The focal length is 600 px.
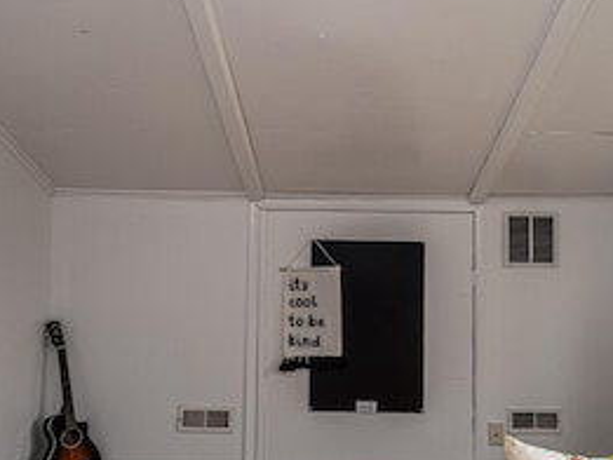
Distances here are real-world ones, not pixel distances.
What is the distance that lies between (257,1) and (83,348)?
7.09ft

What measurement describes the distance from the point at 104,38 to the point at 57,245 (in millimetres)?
1504

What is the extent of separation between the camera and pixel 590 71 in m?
2.50

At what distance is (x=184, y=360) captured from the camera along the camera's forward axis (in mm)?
3372

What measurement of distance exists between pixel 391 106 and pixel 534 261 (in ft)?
4.66

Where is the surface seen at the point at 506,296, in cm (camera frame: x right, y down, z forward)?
(113, 40, 349)

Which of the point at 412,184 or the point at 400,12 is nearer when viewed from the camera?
the point at 400,12

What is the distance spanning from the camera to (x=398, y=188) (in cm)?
344

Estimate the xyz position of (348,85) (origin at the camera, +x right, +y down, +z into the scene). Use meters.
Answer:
(0.16, -0.57, 2.58)

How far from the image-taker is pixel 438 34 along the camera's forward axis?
230 cm

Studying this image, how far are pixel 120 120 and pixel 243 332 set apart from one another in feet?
4.34

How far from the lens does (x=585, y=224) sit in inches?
139

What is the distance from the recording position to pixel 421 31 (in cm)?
229

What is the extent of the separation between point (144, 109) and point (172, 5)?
2.12ft

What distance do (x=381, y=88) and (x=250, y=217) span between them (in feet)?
3.96

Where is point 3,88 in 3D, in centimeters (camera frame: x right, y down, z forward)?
(-126, -57, 254)

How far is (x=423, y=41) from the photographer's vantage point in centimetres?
233

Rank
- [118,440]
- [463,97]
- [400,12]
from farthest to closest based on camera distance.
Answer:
[118,440] → [463,97] → [400,12]

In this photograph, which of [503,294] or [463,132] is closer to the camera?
[463,132]

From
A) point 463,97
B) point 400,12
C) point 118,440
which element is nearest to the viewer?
point 400,12

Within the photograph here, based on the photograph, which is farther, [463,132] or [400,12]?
[463,132]

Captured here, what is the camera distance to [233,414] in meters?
3.34

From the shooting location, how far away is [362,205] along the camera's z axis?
353 centimetres
